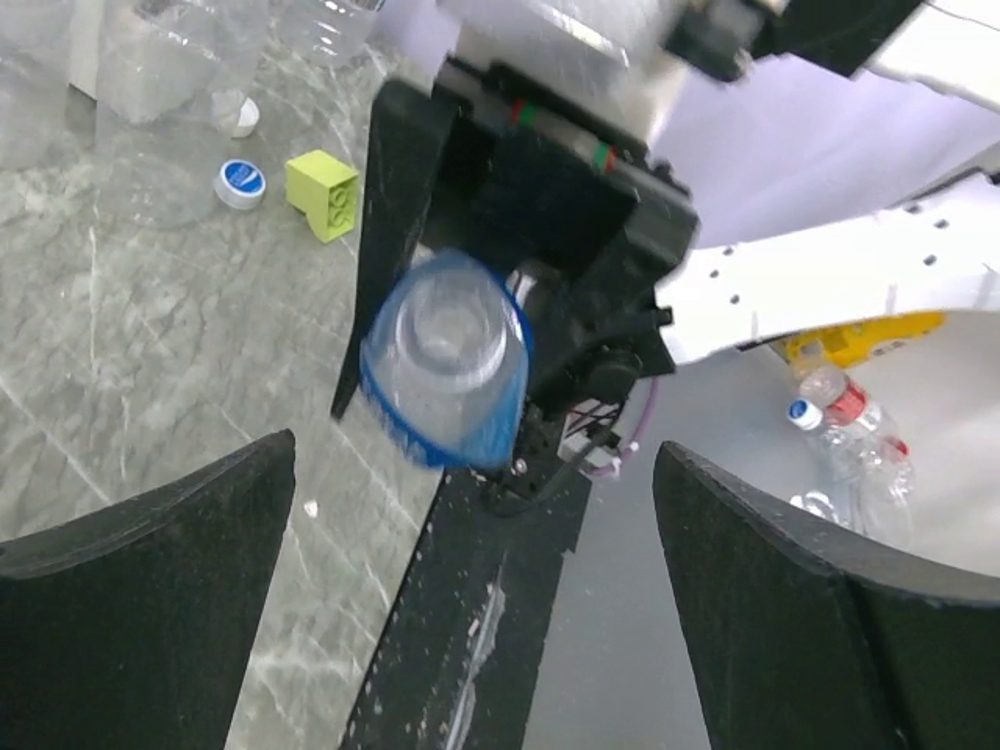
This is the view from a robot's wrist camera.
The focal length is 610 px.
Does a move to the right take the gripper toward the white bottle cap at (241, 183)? no
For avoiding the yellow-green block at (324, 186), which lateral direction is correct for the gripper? right
